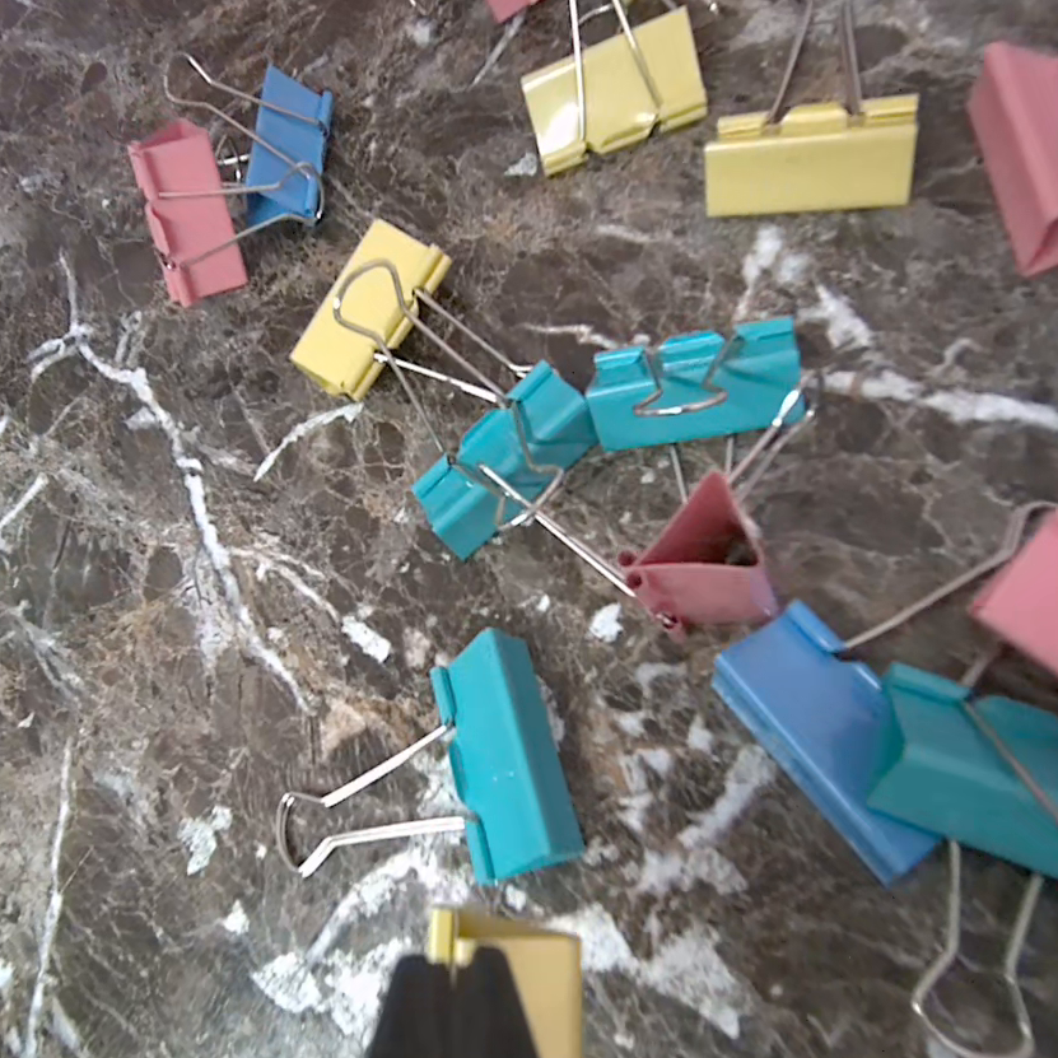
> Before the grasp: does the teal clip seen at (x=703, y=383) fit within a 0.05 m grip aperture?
Yes.
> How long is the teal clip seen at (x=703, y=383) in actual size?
Approximately 0.051 m.
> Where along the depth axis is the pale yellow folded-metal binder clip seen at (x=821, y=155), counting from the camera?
Approximately 0.222 m.
